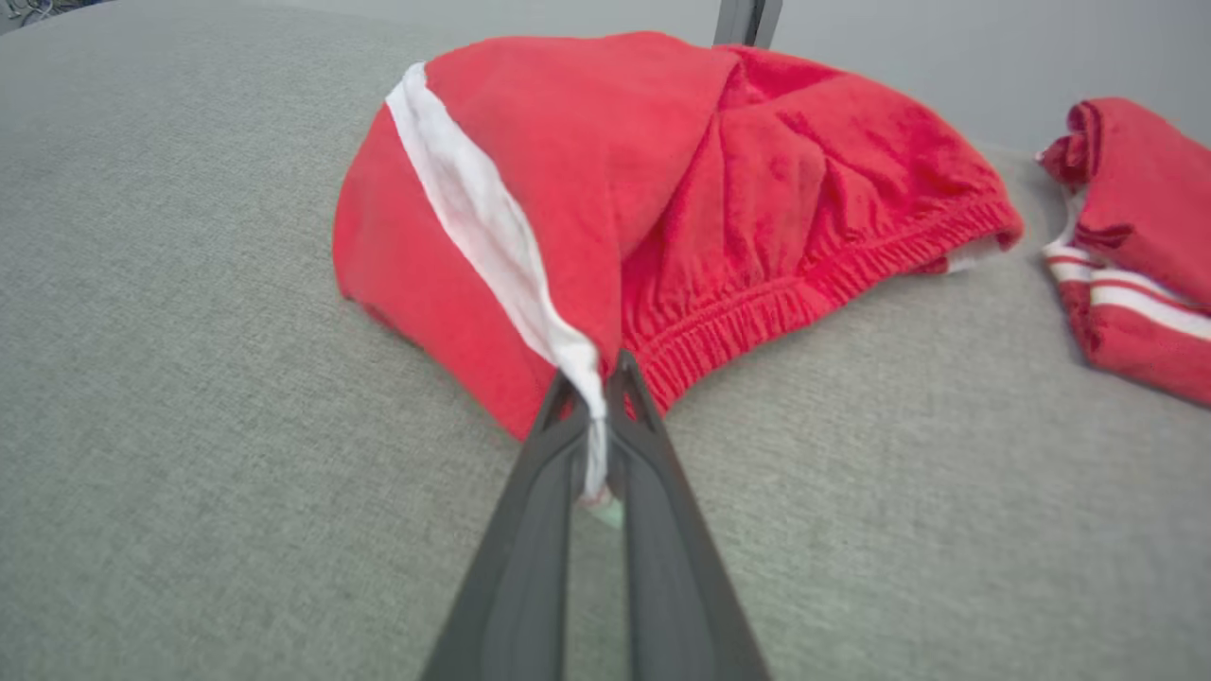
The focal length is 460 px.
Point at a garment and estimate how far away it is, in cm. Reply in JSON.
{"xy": [640, 192], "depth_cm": 12.2}
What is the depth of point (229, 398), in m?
0.14
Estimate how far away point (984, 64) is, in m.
0.45
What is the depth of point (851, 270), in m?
0.16
